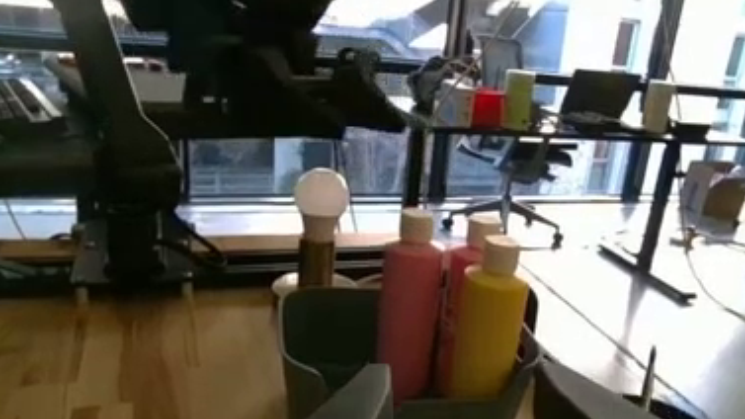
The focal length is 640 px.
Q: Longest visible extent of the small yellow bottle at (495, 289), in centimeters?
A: 12.6 centimeters
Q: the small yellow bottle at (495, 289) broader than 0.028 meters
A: Yes
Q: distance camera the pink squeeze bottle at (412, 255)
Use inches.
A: 19.6 inches
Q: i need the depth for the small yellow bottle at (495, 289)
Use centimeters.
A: 46.0 centimeters
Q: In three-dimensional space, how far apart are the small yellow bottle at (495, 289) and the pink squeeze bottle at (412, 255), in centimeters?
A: 7.4 centimeters
